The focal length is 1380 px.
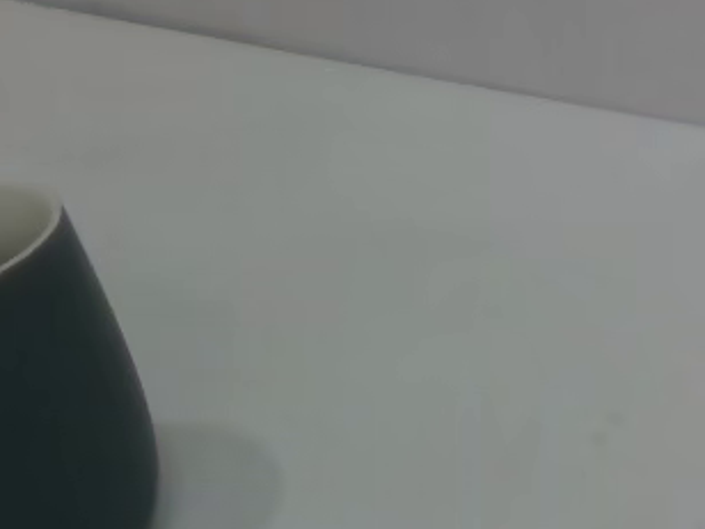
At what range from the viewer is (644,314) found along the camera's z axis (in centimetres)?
40.3

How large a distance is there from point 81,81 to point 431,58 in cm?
18.6

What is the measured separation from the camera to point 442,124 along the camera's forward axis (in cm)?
56.5

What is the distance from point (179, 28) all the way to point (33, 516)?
0.481 meters

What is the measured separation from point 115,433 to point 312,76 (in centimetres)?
35.3

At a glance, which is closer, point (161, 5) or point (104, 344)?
point (104, 344)

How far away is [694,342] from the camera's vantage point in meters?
0.386

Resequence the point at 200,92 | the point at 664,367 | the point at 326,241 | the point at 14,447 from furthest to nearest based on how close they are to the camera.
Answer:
the point at 200,92, the point at 326,241, the point at 664,367, the point at 14,447

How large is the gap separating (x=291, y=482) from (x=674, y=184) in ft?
0.642

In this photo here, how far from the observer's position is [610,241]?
1.473ft

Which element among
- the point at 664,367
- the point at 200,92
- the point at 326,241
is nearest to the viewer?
the point at 664,367

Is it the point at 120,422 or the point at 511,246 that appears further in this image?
the point at 511,246

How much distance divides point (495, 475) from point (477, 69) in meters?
0.285

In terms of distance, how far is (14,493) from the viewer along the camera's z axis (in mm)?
295

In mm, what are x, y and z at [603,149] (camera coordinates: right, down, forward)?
(92, -42, 515)

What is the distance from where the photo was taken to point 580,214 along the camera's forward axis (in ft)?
1.543

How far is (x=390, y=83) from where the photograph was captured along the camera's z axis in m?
0.621

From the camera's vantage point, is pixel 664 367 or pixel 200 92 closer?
pixel 664 367

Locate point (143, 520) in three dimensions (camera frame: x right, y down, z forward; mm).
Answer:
(-51, 62, 333)

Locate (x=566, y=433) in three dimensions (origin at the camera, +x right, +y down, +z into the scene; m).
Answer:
(0.055, 0.044, 0.355)

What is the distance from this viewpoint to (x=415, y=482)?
1.135 feet

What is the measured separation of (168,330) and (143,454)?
0.366 ft

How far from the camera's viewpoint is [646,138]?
51.9 cm
